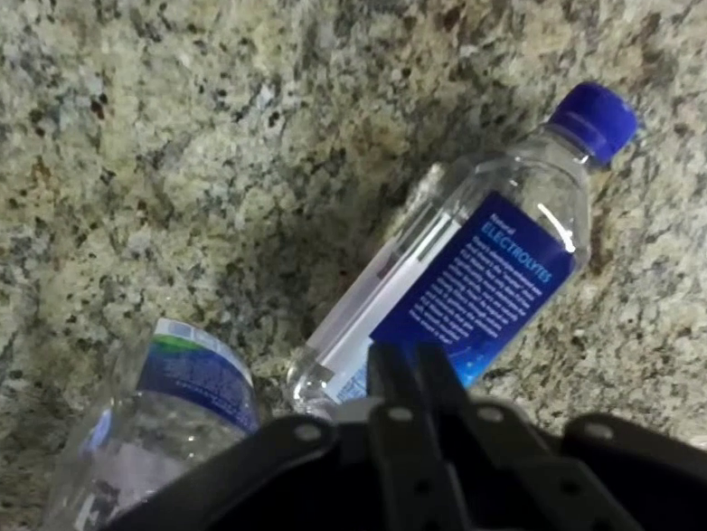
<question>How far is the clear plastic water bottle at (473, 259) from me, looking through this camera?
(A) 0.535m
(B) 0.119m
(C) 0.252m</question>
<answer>C</answer>
